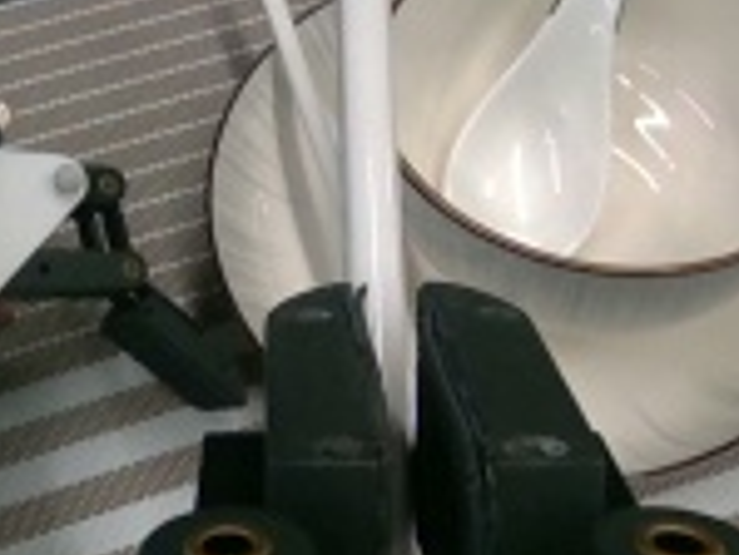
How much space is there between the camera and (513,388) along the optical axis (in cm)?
8.5

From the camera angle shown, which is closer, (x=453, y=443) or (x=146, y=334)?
(x=453, y=443)

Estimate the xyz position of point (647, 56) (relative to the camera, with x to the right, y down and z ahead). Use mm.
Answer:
(77, -61, 309)

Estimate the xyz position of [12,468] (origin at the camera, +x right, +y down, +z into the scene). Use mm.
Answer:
(-99, 53, 290)

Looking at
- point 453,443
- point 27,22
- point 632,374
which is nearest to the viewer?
point 453,443

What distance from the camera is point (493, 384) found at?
0.085 metres

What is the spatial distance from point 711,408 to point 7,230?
182 mm

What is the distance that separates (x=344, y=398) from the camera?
0.277 ft

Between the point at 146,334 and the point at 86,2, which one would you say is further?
the point at 86,2

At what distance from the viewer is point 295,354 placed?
3.58 inches

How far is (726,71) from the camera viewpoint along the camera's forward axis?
297mm

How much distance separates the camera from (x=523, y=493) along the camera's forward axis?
0.075 m

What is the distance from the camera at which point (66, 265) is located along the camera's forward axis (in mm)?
258

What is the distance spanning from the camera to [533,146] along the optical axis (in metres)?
0.301

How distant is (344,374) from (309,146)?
0.793ft

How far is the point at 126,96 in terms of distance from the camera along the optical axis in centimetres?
35.9

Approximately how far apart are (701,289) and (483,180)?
0.076 m

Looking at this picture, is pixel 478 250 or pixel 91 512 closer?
pixel 478 250

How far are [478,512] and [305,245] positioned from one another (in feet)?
0.794

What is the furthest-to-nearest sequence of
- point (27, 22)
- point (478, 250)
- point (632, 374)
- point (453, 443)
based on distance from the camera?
point (27, 22) → point (632, 374) → point (478, 250) → point (453, 443)

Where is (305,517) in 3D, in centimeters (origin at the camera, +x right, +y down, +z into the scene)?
(-0.5, 1.7, 7.7)

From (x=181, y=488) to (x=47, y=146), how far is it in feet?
0.424

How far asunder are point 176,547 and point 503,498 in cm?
2.3
